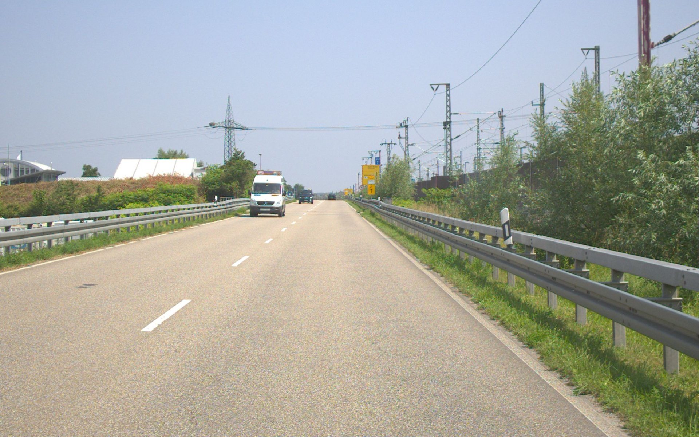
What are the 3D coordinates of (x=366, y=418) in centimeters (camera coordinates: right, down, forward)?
(13, 136, 837)

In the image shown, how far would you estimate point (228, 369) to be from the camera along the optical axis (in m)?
10.6

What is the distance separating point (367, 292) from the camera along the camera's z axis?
62.2ft

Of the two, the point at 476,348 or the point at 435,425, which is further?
the point at 476,348

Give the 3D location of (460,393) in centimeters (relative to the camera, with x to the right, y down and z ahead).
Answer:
(86, 135, 944)

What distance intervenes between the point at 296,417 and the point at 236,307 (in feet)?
26.4

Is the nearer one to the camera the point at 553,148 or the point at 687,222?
the point at 687,222

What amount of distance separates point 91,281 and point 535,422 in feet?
43.0

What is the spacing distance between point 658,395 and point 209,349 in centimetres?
458

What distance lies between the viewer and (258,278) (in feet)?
71.3

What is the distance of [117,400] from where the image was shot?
29.5 ft

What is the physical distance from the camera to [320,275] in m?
22.8

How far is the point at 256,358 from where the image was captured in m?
11.2

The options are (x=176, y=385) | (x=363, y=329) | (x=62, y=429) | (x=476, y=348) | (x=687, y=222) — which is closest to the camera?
(x=62, y=429)

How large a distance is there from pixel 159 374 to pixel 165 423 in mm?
2249

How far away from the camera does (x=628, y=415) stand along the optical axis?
27.8ft

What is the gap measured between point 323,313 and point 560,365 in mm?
5287

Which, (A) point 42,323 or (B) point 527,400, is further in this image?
(A) point 42,323

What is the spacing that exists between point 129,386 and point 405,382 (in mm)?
2176

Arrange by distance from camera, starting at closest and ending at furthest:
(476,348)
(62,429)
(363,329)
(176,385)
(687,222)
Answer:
1. (62,429)
2. (176,385)
3. (476,348)
4. (363,329)
5. (687,222)

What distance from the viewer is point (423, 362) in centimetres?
1118

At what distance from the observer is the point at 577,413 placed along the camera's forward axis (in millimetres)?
8655

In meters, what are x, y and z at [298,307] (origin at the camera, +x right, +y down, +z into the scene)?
(-0.64, 1.22, 16.41)
